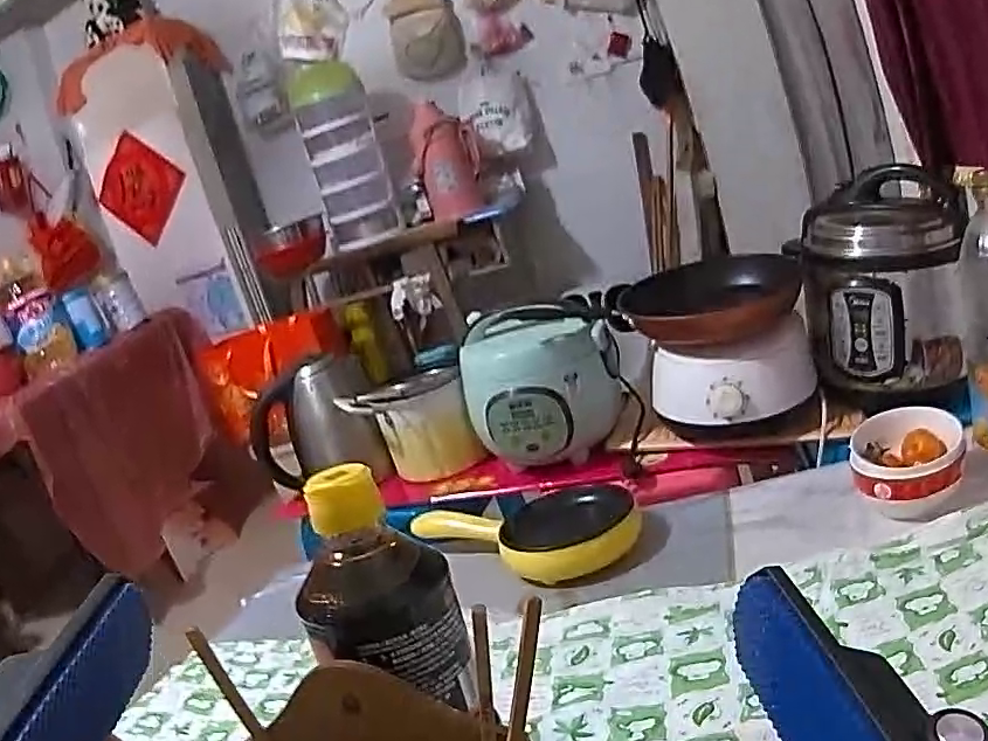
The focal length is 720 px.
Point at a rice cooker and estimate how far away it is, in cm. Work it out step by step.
Pixel: (543, 389)
Edge pixels: (530, 305), (552, 461)
Span in the image = sqrt((552 - 530)**2 + (461 - 305)**2) = 158 px
Actual span ~ 21.8 cm
Depth = focal length * actual span / span in the image = 720 * 21.8 / 158 = 99.3 cm
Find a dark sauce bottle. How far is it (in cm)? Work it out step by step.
Pixel: (373, 595)
Edge pixels: (300, 617), (448, 572)
Span in the image = sqrt((448 - 300)**2 + (617 - 572)**2) = 155 px
Actual span ~ 7.1 cm
Depth = focal length * actual span / span in the image = 720 * 7.1 / 155 = 33.0 cm
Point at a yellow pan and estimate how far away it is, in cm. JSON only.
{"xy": [574, 532], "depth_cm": 70.6}
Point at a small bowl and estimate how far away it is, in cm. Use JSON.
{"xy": [893, 490], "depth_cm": 54.9}
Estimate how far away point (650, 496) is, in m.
0.858
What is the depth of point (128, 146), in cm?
236.8
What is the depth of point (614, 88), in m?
2.206
